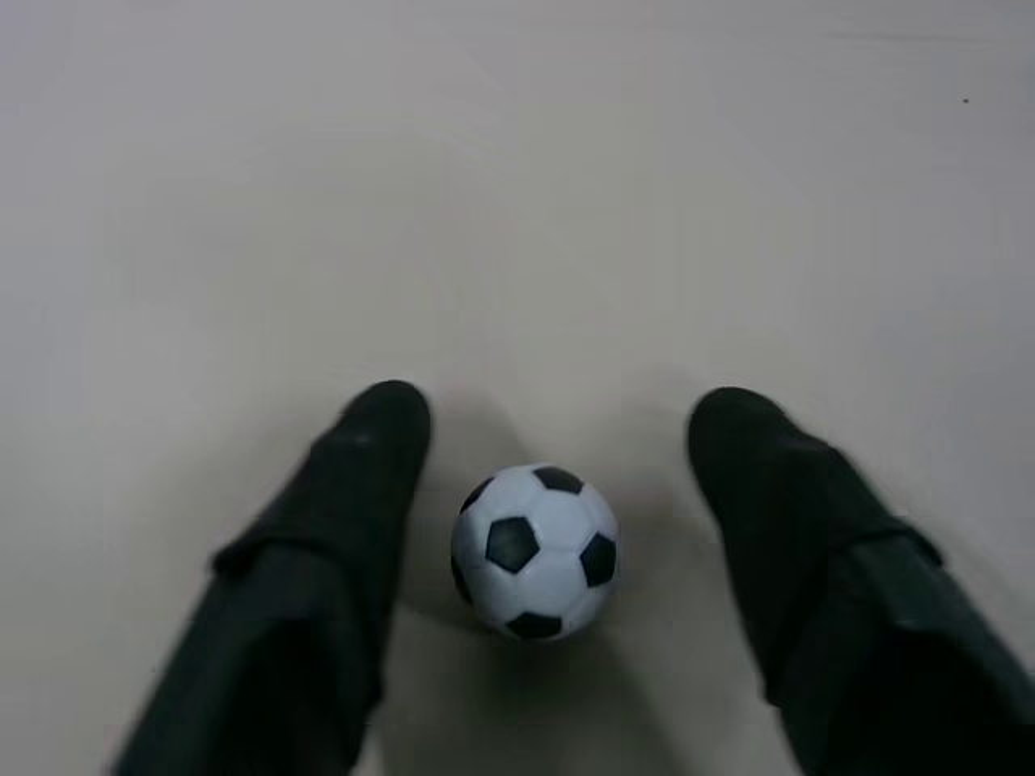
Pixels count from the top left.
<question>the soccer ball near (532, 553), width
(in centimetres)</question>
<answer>~2.3 cm</answer>
